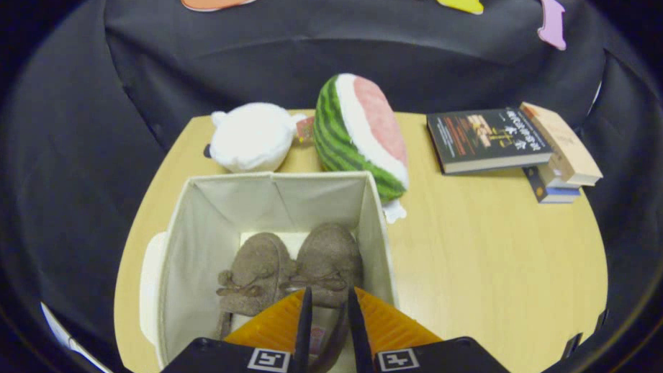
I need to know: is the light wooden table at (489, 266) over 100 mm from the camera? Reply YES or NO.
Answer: YES
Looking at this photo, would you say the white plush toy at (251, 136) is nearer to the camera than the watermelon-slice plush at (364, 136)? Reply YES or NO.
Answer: NO
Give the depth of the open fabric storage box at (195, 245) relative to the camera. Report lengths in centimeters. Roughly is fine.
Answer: About 22 cm from the camera.
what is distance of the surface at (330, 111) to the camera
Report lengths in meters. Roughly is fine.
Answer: Approximately 0.35 m.
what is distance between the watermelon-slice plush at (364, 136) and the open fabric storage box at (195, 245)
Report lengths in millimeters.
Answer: Around 269 mm.
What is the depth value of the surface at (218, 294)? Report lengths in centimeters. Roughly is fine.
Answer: About 24 cm from the camera.
